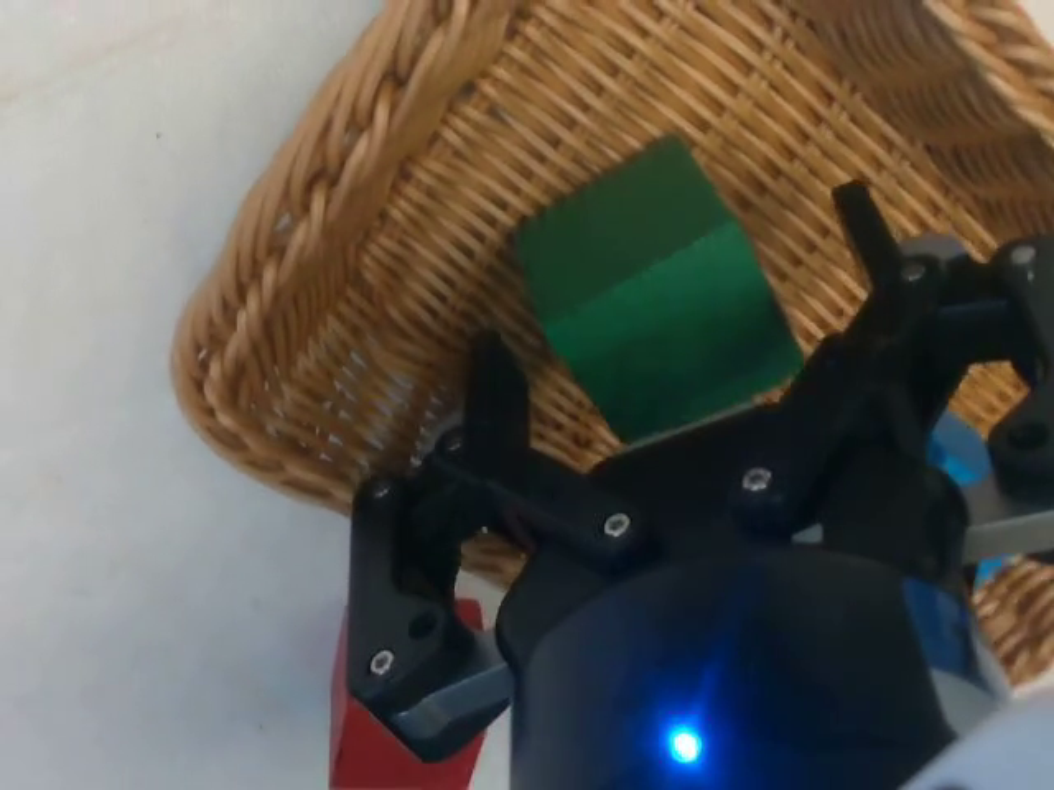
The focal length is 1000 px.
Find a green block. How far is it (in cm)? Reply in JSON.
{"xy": [661, 313], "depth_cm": 22.0}
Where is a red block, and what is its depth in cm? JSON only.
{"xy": [368, 757], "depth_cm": 34.4}
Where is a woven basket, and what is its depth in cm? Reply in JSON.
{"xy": [470, 111], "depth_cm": 25.0}
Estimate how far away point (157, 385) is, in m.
0.30
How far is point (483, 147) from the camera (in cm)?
25.6
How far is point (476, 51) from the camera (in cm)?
22.6
